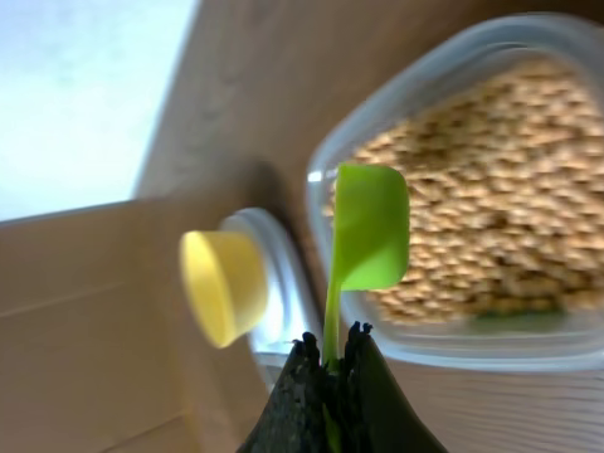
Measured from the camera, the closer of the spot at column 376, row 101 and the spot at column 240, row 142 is the spot at column 376, row 101.
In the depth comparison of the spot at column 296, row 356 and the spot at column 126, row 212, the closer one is the spot at column 296, row 356.
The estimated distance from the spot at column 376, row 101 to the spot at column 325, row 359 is 12.4 cm.
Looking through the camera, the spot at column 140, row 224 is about 112.1 cm away.
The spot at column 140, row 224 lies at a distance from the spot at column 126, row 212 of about 7.3 cm.
